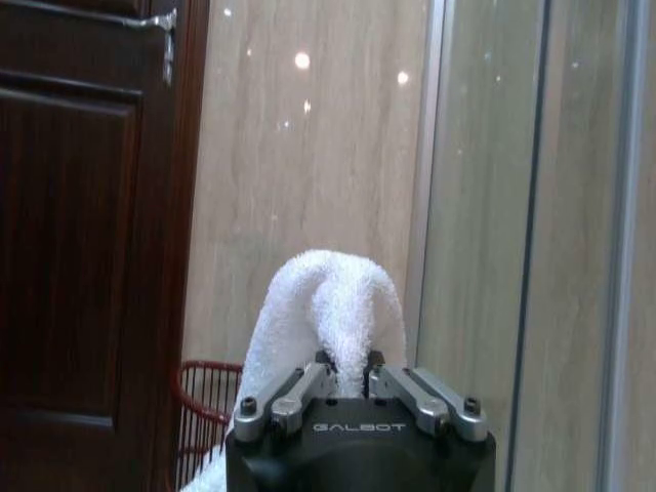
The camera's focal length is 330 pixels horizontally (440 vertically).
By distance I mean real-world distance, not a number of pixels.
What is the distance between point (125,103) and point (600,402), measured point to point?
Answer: 1010 millimetres
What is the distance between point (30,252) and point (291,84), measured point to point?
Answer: 728 millimetres
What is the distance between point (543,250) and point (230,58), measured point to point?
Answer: 686 millimetres
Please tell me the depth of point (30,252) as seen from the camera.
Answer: 817 millimetres
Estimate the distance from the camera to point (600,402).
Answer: 307 millimetres
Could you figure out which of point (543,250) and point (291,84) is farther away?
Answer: Point (291,84)
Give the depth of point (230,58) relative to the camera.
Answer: 744 millimetres
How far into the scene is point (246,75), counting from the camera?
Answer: 745 millimetres
